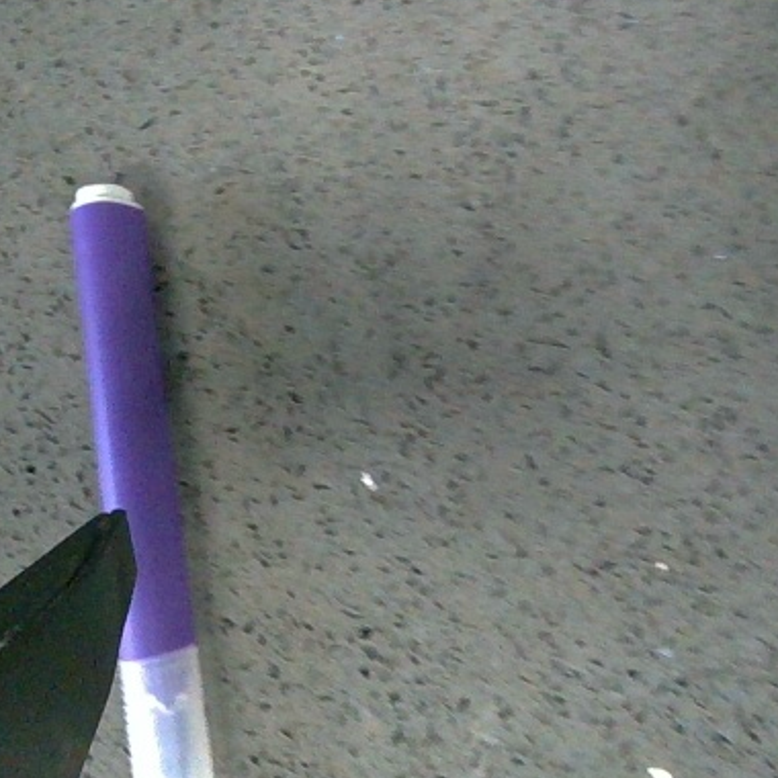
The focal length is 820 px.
Please find the distance between the purple pen at column 134, row 465 and the gripper's fingertips. I need it in inches. Reply in plain English.
=> Measured at the fingertips, my distance to the purple pen at column 134, row 465 is 3.4 in.
